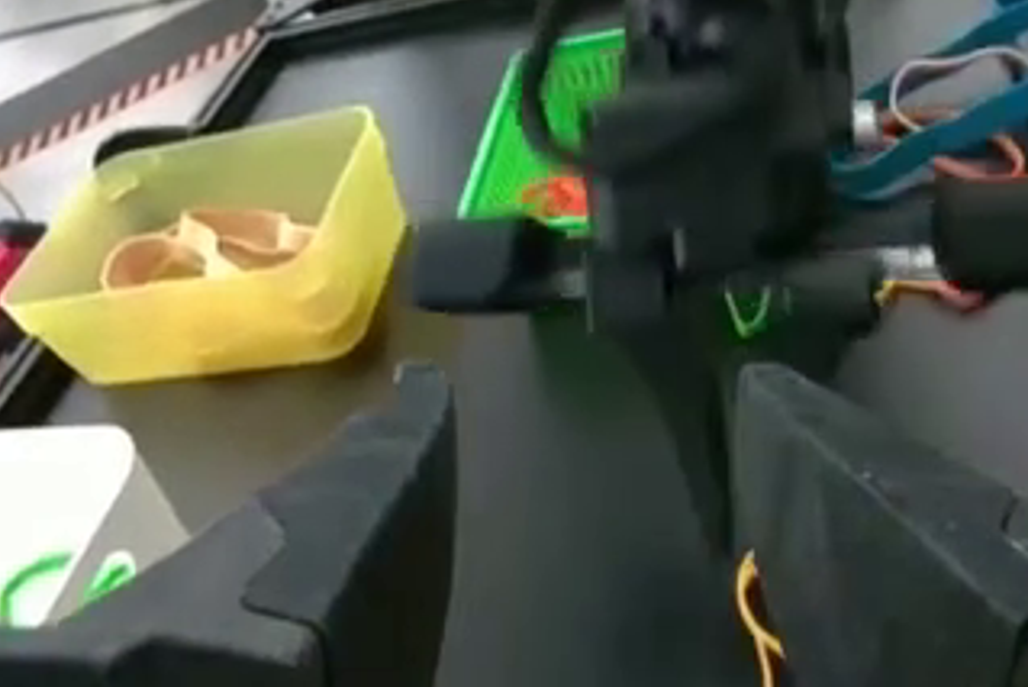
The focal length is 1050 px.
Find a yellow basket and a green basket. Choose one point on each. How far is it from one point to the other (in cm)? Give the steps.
Yellow basket: at (285, 314), depth ≈ 48.3 cm
Green basket: at (507, 169), depth ≈ 50.2 cm
Offset in the image plane ≈ 12.3 cm
Depth offset = 50.2 - 48.3 = 1.9 cm
Straight-line distance = √(offset in the image plane² + depth offset²) = √(12.3² + 1.9²) = 12.4 cm
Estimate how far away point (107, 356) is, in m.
0.527
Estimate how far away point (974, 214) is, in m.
0.249
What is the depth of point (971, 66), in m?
0.503
